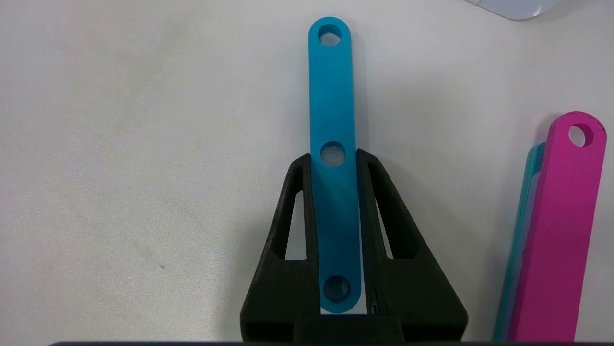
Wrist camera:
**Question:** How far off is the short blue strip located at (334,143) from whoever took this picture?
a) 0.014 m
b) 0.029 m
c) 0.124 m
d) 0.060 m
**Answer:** c

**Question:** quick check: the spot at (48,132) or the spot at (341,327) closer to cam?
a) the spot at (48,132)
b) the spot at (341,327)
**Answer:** b

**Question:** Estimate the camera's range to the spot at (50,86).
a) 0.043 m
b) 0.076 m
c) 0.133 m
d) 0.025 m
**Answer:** c

